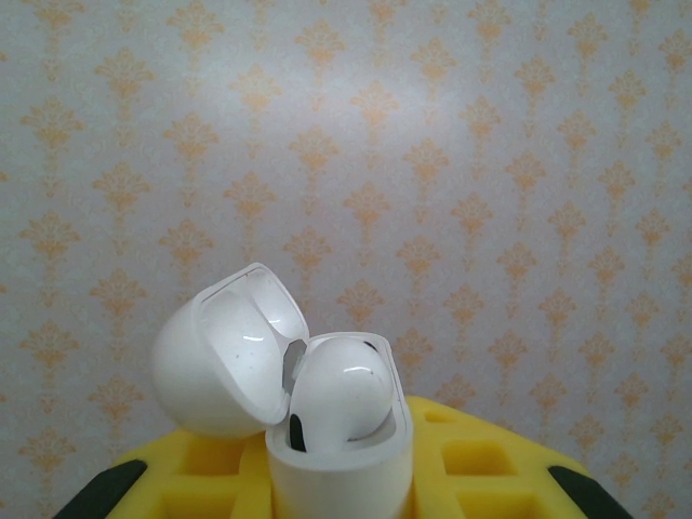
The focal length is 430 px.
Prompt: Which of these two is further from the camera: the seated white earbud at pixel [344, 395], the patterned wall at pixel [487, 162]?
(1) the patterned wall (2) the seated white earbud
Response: (1)

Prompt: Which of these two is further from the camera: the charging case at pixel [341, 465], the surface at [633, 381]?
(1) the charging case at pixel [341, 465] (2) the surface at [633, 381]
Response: (2)

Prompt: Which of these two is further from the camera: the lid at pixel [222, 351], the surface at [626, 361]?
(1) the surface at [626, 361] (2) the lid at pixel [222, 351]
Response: (1)

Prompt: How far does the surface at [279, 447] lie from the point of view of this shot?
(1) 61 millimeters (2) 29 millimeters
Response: (1)

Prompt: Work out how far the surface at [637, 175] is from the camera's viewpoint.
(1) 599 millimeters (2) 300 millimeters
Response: (1)

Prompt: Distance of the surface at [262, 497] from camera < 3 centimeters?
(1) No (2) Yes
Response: (1)

